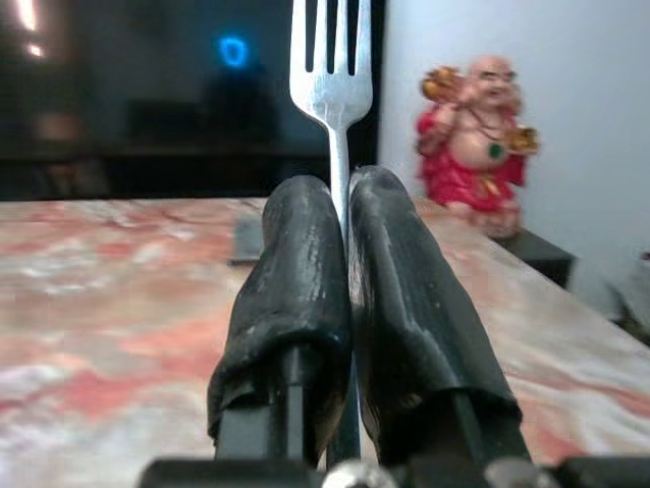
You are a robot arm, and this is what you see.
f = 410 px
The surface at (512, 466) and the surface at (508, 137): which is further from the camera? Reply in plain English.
The surface at (508, 137) is further.
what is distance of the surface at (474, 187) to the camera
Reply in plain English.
I'd say 42.7 inches.
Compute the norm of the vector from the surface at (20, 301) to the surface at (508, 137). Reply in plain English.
It comes to 42.3 inches.
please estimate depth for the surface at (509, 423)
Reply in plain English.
2.7 inches, roughly.
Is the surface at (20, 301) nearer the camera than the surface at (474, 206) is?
Yes.
